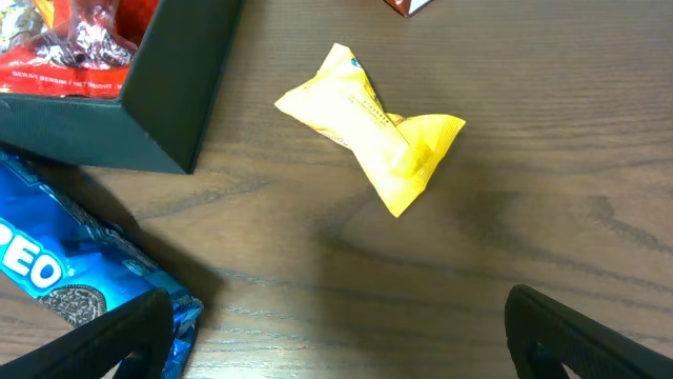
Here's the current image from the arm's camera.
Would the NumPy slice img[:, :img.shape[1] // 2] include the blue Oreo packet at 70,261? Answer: yes
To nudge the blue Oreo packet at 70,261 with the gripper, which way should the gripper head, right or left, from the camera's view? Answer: left
